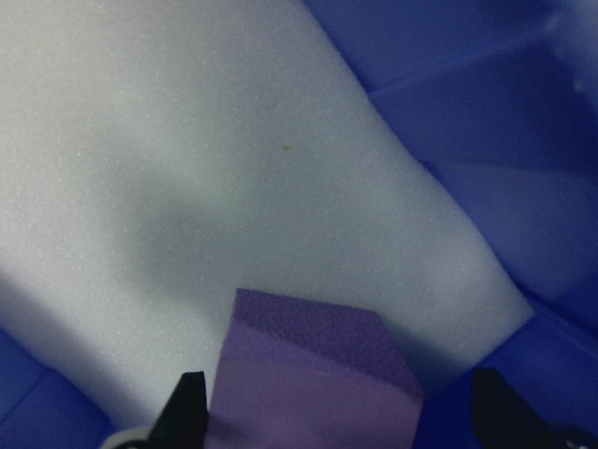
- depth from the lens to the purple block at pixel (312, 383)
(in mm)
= 122
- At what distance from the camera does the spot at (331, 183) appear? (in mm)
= 172
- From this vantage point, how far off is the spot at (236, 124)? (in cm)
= 16.5
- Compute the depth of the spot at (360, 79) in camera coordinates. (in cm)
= 16.1
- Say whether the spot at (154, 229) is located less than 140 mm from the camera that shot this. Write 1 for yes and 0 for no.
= 0
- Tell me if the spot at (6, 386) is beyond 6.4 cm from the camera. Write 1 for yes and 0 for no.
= 1
